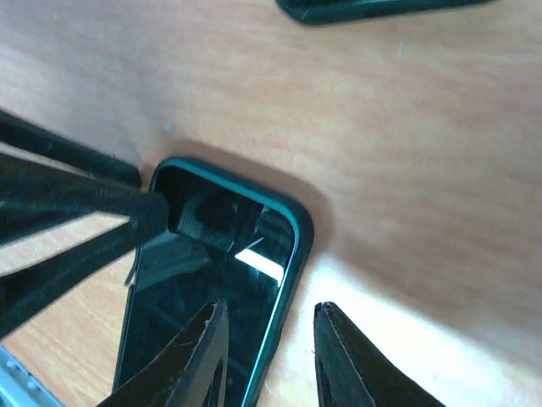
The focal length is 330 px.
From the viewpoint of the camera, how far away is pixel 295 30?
0.120 metres

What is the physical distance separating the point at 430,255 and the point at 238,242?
0.068 metres

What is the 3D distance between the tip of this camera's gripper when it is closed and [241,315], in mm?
39

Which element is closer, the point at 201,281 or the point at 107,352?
the point at 201,281

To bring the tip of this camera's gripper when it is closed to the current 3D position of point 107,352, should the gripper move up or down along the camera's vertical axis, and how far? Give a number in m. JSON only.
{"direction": "down", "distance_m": 0.054}

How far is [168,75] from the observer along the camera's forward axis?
0.149 m

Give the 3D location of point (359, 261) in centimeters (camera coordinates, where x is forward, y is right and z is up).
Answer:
(11.9, 3.3, -2.2)

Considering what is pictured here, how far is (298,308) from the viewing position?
0.133 m

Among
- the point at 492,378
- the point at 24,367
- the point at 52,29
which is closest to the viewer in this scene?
the point at 492,378

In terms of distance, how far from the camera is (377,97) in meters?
0.110

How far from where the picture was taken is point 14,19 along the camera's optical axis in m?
0.197

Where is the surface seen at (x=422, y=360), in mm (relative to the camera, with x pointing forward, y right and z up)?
(113, 53, -55)

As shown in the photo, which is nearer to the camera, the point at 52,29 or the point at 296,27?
the point at 296,27

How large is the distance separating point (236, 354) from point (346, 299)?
0.165 ft

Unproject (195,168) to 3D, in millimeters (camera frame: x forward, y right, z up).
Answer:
(135, -30, 13)

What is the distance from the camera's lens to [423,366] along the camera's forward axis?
11.3 centimetres

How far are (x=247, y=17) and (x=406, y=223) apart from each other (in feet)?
0.319

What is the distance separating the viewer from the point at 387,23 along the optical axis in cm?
10.6

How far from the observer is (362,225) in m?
0.117

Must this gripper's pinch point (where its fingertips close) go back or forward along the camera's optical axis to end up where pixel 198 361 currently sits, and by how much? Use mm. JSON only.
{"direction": "back", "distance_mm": 32}

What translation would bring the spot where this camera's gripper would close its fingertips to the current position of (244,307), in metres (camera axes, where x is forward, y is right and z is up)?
(0.035, -0.010, -0.008)

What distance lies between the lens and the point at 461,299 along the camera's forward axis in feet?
0.346

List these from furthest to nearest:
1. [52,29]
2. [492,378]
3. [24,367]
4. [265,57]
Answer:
[24,367]
[52,29]
[265,57]
[492,378]

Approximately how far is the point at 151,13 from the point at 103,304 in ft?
0.510

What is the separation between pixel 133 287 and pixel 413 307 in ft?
0.405

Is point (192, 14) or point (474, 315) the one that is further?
point (192, 14)

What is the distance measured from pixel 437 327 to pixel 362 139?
68 mm
